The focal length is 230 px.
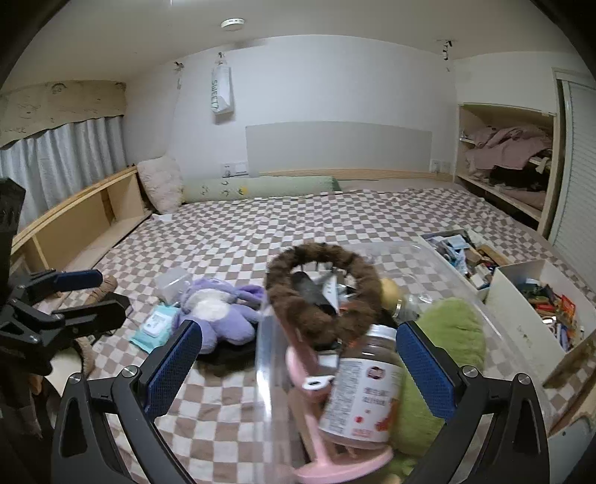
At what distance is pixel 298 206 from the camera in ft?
3.532

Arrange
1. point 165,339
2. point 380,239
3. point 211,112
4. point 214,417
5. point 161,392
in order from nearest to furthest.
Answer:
1. point 161,392
2. point 214,417
3. point 165,339
4. point 380,239
5. point 211,112

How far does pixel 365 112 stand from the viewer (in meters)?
1.101

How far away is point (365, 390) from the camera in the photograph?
0.525ft

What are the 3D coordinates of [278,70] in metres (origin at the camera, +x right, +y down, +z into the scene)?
(-0.118, -1.024, 0.961)

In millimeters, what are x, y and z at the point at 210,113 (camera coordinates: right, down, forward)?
(-521, -826, 1079)

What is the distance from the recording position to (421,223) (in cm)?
85.2

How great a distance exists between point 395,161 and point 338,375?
139.7 centimetres

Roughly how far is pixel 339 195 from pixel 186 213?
80.6cm

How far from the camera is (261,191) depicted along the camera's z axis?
120.9cm

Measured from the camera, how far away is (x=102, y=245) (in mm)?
791

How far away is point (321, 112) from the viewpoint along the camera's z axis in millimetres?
1108

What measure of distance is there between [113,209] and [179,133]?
604 mm

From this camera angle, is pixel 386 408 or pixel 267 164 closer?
pixel 386 408

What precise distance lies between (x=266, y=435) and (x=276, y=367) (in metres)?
0.070

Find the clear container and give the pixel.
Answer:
(440, 268)

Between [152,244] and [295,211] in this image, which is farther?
[295,211]

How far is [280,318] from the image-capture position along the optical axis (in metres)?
0.233
